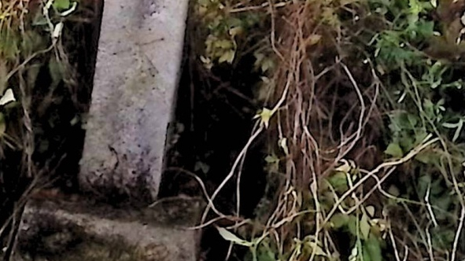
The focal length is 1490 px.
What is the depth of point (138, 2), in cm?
365.3
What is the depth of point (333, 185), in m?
3.68
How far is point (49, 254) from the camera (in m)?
3.63
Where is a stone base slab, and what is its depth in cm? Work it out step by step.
Location: (107, 255)
Opposite edges: (12, 255), (197, 257)
Size in pixels = √((197 − 12)² + (257 − 255)²) = 185 px
Physical size ≈ 44.8 cm
Depth = focal length × physical size / size in pixels = 1490 × 44.8 / 185 = 360.8 cm
